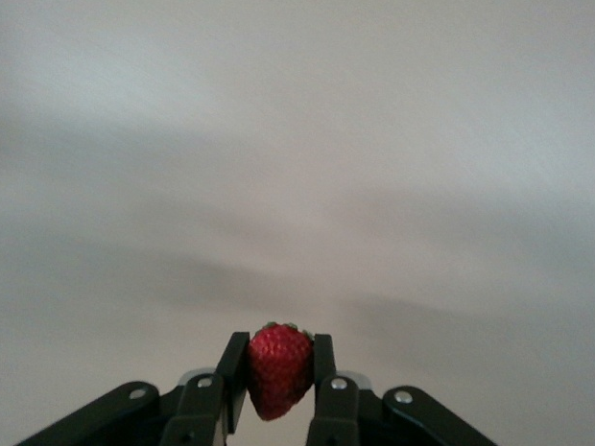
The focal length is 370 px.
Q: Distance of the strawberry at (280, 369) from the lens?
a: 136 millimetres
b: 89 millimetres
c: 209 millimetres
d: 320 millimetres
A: a
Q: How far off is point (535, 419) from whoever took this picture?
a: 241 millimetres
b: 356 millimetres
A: a
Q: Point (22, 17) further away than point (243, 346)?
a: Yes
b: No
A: a
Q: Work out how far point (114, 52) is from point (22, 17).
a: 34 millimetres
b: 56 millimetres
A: b
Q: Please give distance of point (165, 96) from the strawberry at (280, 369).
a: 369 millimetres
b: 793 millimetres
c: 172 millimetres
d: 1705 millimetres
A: c
